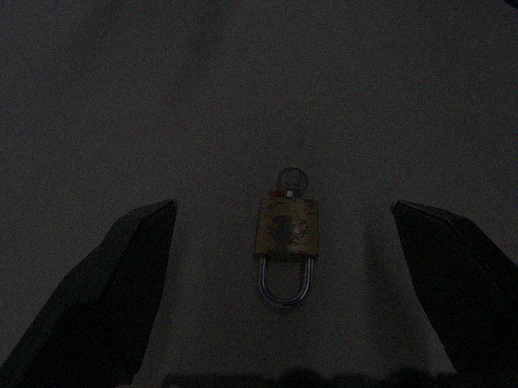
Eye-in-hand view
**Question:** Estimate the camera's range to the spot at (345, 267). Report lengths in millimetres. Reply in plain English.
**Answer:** Close to 114 mm.

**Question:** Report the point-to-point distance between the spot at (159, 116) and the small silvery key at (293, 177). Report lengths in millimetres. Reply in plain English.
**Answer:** I get 74 mm.

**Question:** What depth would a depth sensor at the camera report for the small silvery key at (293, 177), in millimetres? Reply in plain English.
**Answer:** It's roughly 133 mm from the lens.

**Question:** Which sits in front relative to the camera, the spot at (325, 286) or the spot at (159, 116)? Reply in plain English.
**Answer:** Going with the spot at (325, 286).

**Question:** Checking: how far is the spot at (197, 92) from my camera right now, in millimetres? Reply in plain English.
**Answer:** It's about 162 mm away.

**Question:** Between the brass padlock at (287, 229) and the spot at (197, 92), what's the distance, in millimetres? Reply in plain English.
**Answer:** Around 90 mm.

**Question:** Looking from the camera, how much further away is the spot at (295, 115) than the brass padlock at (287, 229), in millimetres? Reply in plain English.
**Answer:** It's 38 mm farther away.

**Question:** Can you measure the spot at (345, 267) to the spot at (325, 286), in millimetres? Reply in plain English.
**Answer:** Estimated: 10 mm.

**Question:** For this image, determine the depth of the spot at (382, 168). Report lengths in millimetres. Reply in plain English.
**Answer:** That's 133 mm.

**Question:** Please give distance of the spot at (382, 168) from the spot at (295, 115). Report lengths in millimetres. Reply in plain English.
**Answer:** Around 47 mm.

